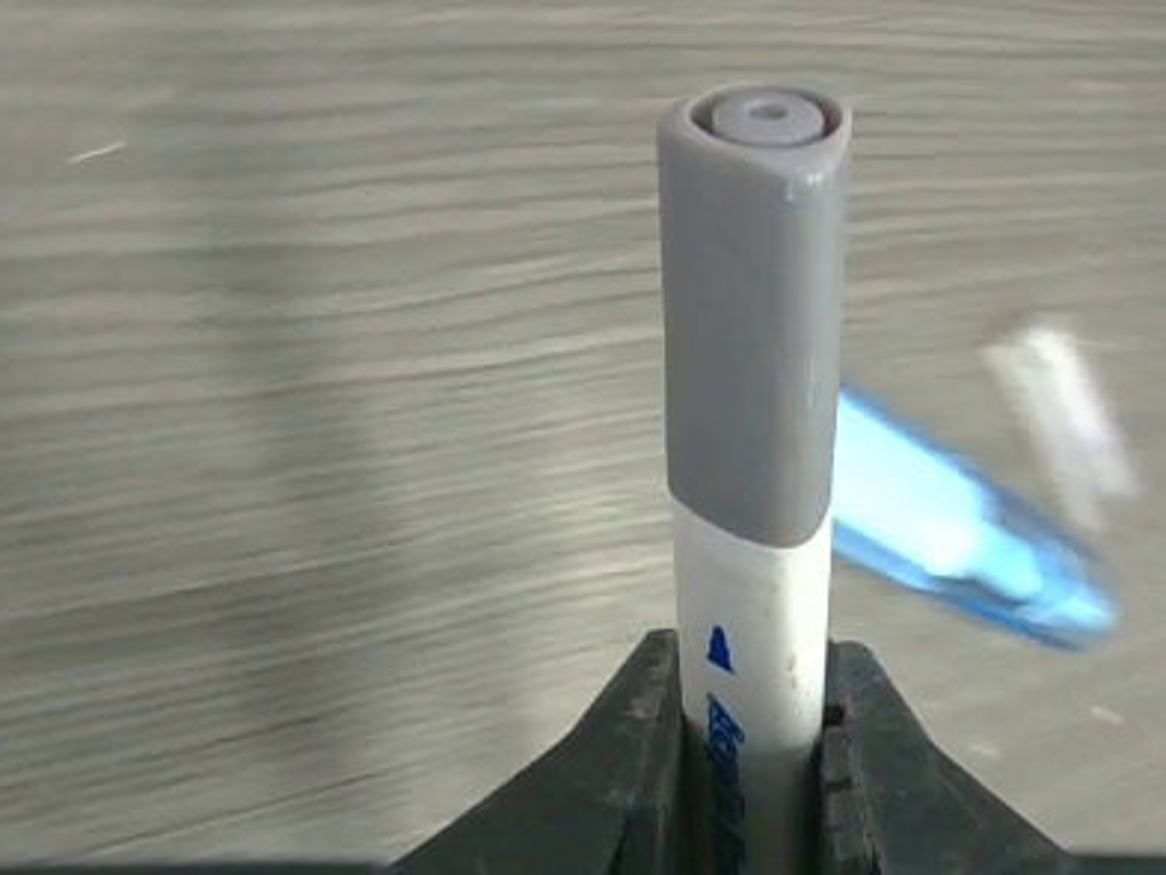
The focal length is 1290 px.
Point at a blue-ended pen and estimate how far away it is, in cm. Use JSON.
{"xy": [930, 523], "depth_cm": 22.6}
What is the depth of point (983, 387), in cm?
25.0
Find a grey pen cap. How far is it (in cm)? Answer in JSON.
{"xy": [755, 137], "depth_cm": 7.5}
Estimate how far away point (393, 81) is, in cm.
18.7
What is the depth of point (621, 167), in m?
0.207
